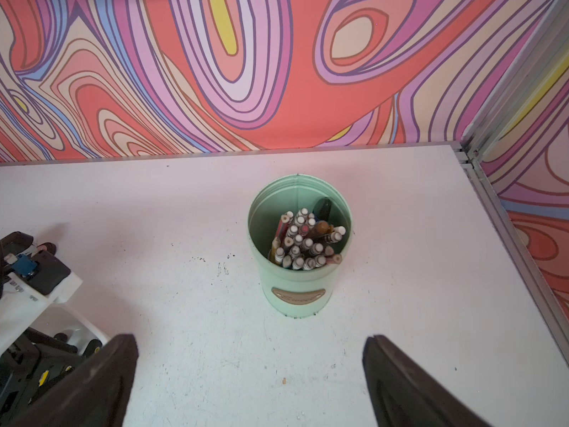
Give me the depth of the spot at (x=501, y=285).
36.4cm
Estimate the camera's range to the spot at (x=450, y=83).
45.3cm
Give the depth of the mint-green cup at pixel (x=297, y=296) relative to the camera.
26.1cm
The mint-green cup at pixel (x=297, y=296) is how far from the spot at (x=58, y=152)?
71.1cm
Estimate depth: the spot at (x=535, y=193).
42.6cm
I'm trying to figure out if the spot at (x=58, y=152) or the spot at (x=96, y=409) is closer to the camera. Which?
The spot at (x=96, y=409)
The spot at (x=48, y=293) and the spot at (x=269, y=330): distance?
26.2cm
